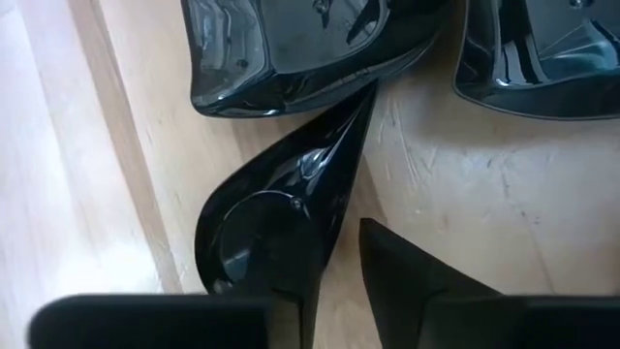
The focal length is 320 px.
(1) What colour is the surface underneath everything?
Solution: It is a pale beige wood colour, looking whiter towards the left.
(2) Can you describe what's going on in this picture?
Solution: Three glossy black dishes are seen from above on a pale, wood-grained surface that has some scratches. One is fully framed apart from where the gripper covers it, while the other two are cut off by the top of the photo. Dark gripper fingers, out of focus, reach in from the bottom edge.
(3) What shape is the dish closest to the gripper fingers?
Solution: It is shaped like a teardrop, rounded at one end and tapering to a sharp point.
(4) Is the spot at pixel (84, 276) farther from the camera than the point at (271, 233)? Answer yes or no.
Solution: Yes.
